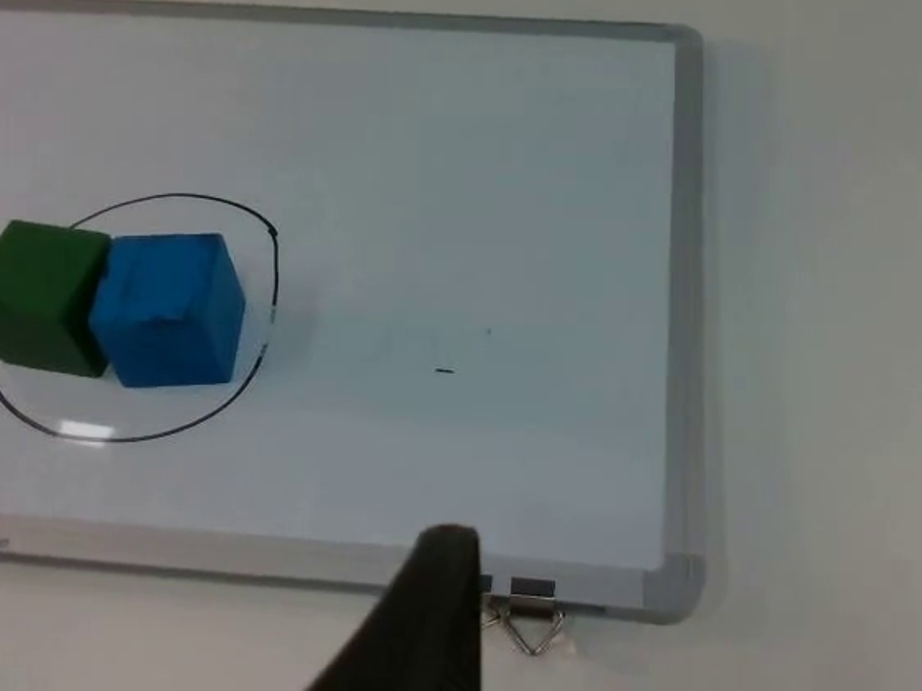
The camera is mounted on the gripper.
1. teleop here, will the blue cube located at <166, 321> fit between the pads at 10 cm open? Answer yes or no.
yes
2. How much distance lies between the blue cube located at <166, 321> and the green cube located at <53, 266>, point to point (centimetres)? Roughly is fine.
7 cm
